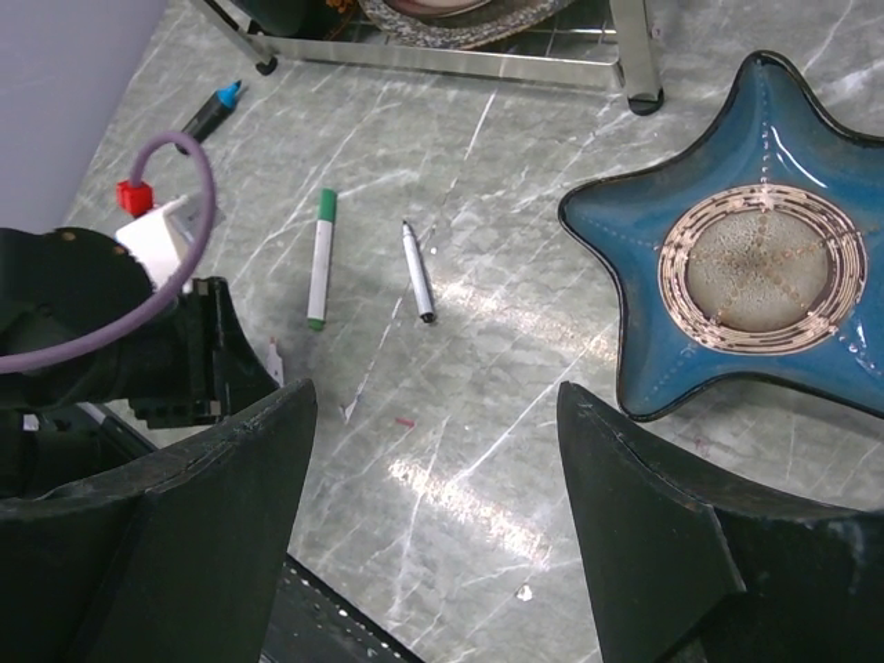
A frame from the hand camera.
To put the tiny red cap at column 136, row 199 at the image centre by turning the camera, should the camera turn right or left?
left
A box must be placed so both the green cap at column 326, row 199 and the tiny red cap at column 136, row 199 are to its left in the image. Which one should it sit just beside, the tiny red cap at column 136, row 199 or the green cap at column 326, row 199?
the green cap
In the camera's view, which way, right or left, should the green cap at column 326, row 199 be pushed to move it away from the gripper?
left
